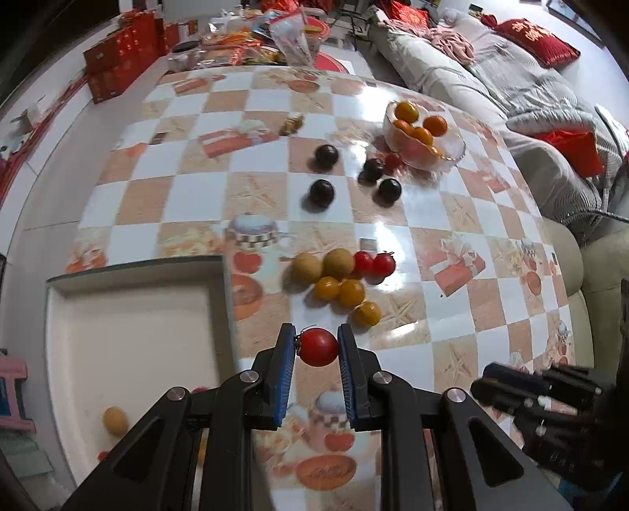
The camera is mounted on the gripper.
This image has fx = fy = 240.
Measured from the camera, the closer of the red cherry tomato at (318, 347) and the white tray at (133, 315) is the red cherry tomato.
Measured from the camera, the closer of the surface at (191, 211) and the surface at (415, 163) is the surface at (191, 211).
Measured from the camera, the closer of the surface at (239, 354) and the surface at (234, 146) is the surface at (239, 354).
